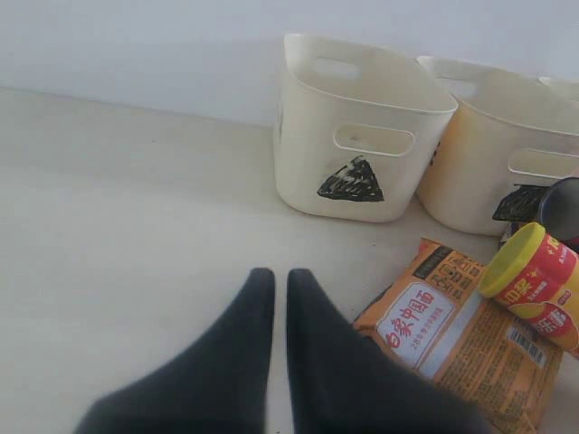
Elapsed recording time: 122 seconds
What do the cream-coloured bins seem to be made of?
Plastic
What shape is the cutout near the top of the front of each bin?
It is a wide, rounded oblong.
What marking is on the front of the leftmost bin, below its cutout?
It has a black patch with a mottled, irregular pattern.
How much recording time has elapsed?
122 seconds
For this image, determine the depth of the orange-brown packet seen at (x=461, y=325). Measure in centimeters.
That's 34.2 centimetres.
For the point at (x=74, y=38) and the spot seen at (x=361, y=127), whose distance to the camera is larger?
I think the point at (x=74, y=38).
